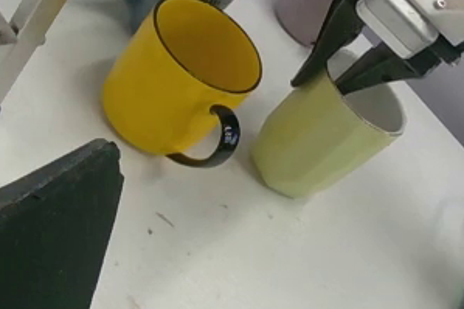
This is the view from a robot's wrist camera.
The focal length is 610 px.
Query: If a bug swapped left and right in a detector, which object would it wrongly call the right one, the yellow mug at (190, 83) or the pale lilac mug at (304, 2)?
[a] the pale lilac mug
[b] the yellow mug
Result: b
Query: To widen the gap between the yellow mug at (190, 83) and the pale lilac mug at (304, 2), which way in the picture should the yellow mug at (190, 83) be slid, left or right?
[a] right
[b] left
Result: b
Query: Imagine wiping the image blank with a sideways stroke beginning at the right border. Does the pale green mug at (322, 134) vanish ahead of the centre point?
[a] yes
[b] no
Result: a
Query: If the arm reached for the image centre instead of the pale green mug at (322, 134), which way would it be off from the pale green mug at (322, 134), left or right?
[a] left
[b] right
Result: a
